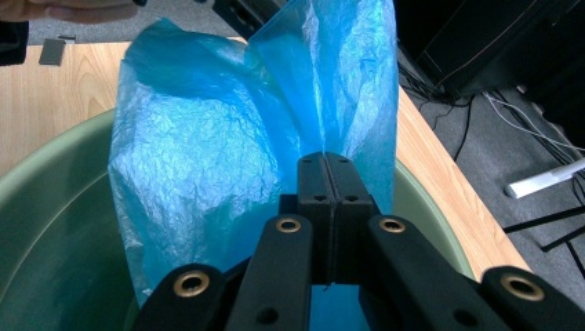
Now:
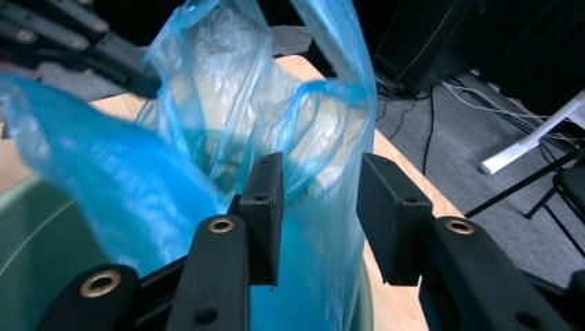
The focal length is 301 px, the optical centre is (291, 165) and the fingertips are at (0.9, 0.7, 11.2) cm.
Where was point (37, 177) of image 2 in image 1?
[106, 121]
